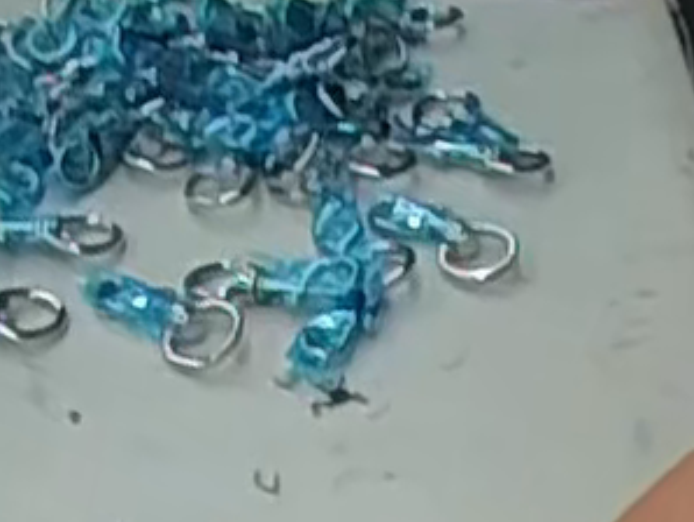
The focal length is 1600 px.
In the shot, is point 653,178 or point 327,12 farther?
point 327,12

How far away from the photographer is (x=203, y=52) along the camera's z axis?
0.54 meters

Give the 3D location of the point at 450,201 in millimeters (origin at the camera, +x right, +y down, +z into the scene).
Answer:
(32, -18, 486)

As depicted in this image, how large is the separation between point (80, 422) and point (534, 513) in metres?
0.12

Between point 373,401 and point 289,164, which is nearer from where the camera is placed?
point 373,401

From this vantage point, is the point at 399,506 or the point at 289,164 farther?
the point at 289,164

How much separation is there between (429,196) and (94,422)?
5.30 inches

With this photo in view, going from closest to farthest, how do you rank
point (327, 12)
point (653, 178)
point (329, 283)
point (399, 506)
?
1. point (399, 506)
2. point (329, 283)
3. point (653, 178)
4. point (327, 12)

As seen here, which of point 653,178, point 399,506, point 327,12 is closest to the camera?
point 399,506

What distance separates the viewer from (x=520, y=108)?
0.53m

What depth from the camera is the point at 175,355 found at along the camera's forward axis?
433 millimetres

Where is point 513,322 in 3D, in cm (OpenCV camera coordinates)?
(4.6, 1.7, 43.8)

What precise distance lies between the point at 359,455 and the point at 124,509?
0.195 feet

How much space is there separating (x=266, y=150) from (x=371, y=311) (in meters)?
0.09

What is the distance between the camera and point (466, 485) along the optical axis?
391mm

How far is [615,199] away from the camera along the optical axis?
18.97 inches

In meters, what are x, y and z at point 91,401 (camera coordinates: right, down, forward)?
(-0.066, 0.037, 0.418)

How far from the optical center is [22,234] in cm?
47.7

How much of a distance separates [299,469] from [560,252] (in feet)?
0.37

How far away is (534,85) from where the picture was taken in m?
0.54

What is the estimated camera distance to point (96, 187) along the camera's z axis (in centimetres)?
49.8

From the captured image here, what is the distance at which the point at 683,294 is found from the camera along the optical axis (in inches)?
17.60

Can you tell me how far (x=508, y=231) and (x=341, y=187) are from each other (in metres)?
0.06
